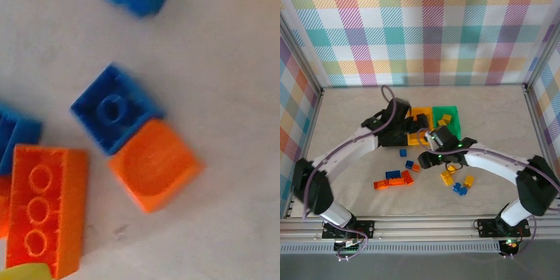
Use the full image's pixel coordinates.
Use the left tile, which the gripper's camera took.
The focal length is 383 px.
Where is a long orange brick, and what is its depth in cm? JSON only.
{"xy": [47, 207], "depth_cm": 18.9}
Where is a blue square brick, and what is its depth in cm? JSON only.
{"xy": [112, 108], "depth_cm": 18.4}
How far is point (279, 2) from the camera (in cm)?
17.9
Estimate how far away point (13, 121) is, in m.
0.202
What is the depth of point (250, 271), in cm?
17.7
